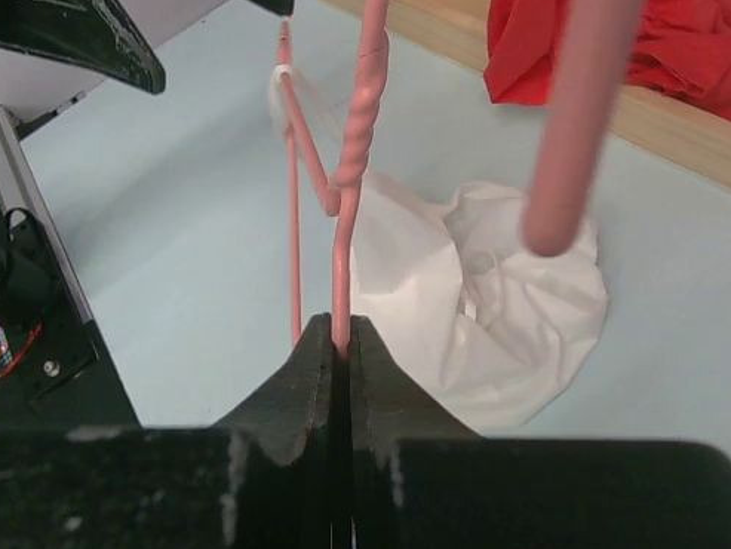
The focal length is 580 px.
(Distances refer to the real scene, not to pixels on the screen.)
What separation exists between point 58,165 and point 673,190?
2.025 ft

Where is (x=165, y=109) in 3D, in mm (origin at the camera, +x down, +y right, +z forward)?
(-185, -224, 635)

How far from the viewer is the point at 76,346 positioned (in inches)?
20.29

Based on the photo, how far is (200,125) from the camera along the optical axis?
610mm

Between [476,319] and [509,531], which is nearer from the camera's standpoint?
[509,531]

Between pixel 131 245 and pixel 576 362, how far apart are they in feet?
1.363

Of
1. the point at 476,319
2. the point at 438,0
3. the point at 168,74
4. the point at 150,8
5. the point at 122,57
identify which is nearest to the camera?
the point at 122,57

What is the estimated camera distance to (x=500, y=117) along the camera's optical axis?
0.530 meters

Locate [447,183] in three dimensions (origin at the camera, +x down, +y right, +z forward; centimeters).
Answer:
(-8.0, 7.1, 51.2)

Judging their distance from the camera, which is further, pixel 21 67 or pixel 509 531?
pixel 21 67

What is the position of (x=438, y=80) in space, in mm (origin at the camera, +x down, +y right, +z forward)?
(-189, 71, 565)

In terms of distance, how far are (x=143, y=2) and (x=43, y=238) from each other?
33.4 cm

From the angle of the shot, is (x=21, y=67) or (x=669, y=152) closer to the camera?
(x=669, y=152)

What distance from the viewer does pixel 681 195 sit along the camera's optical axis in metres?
0.460

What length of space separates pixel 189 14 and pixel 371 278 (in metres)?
0.461

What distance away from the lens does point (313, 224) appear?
0.523 metres

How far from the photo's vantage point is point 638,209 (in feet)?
1.519

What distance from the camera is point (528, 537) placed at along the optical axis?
1.24 inches

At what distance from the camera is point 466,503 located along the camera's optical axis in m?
0.032

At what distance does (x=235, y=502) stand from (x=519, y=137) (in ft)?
1.711

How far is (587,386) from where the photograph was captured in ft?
1.360

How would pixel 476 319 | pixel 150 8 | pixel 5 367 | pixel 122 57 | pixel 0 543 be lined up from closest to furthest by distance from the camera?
pixel 0 543 < pixel 122 57 < pixel 476 319 < pixel 5 367 < pixel 150 8

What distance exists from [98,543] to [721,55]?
50.2 cm
